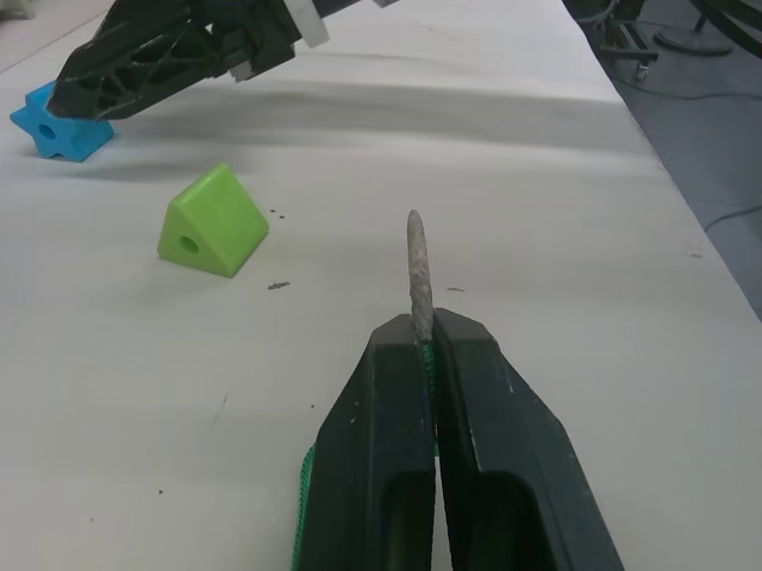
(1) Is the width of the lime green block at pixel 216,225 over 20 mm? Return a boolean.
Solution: true
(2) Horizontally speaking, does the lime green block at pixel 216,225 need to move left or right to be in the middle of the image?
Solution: right
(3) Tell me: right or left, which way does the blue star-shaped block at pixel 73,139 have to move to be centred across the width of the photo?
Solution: right
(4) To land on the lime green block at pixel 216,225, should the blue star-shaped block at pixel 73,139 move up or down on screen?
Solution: down
